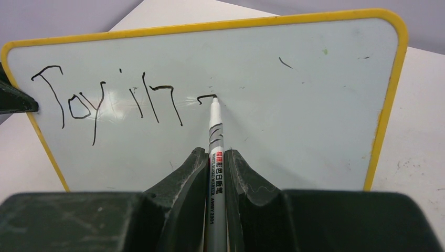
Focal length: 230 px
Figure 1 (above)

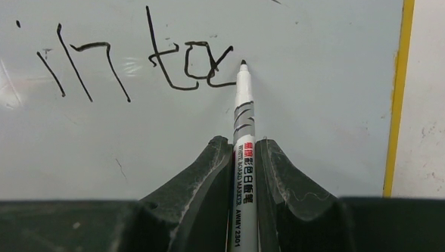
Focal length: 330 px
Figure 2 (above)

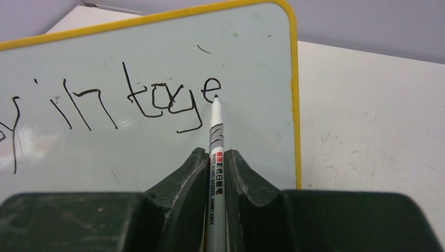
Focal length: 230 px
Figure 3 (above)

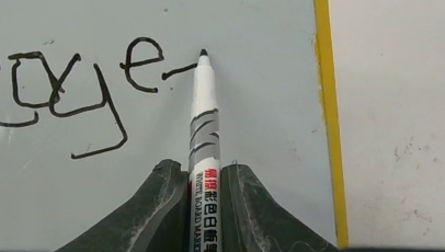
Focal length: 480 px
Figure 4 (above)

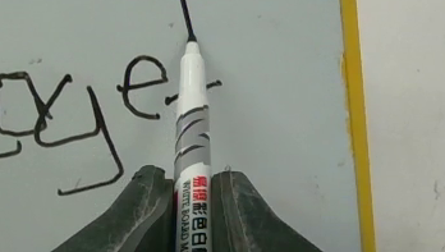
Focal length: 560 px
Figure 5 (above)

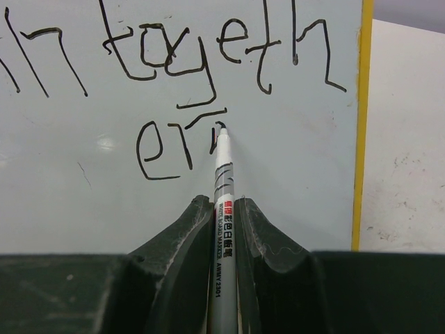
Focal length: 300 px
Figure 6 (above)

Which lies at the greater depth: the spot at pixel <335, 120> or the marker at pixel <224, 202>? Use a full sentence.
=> Looking at the spot at pixel <335, 120> and the marker at pixel <224, 202>, the one further back is the spot at pixel <335, 120>.
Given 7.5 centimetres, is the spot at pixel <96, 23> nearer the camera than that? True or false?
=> false
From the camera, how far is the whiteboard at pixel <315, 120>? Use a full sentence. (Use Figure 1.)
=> The distance from the camera to the whiteboard at pixel <315, 120> is 18 centimetres.
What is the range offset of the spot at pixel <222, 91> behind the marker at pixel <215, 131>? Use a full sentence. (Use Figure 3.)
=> The difference in camera distance, the spot at pixel <222, 91> minus the marker at pixel <215, 131>, is 4 centimetres.
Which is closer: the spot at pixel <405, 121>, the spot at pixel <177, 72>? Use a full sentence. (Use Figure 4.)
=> Between the spot at pixel <405, 121> and the spot at pixel <177, 72>, the one that comes first in depth is the spot at pixel <177, 72>.
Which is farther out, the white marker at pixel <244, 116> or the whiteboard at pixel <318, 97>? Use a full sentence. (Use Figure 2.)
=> Between the white marker at pixel <244, 116> and the whiteboard at pixel <318, 97>, the object deeper in the scene is the whiteboard.
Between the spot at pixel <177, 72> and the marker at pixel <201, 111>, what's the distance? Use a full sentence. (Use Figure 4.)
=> The distance separating the spot at pixel <177, 72> and the marker at pixel <201, 111> is roughly 4 centimetres.
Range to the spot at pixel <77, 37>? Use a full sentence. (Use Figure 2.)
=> The spot at pixel <77, 37> appears at a camera distance of 19 centimetres.
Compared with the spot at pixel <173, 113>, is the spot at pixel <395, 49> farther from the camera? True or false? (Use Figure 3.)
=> true
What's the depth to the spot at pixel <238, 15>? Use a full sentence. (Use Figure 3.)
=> The spot at pixel <238, 15> lies at roughly 17 centimetres from the camera.
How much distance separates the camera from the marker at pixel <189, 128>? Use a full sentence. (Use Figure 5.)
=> The marker at pixel <189, 128> sits 15 centimetres from the camera.
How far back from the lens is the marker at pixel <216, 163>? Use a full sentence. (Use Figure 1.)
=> Measured from the camera, the marker at pixel <216, 163> is 13 centimetres away.
